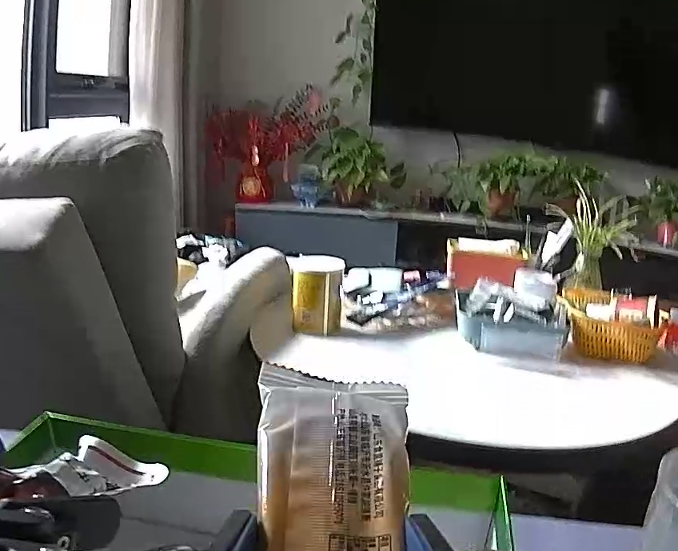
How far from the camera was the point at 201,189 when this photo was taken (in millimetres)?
2507

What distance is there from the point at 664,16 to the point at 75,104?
2357mm

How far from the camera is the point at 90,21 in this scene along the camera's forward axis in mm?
2032

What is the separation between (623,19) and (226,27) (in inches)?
66.10

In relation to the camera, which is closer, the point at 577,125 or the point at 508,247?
the point at 508,247

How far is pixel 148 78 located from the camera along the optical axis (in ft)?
7.045

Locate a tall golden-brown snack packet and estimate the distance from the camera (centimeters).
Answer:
[335, 515], 12.9 centimeters

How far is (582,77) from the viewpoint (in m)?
2.253

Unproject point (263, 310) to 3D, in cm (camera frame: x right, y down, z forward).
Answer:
(-13.3, 6.1, 104.3)

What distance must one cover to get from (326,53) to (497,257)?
1.575m

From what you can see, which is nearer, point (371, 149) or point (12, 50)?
point (12, 50)

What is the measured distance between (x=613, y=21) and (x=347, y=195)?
1371mm

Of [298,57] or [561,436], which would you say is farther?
[298,57]

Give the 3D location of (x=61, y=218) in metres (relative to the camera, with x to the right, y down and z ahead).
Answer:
(-0.252, -0.060, 0.504)

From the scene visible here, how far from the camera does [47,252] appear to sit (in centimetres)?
48.5

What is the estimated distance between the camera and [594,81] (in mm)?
2248

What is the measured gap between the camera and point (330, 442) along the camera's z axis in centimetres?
14.4

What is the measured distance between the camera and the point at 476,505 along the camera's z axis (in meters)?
0.291
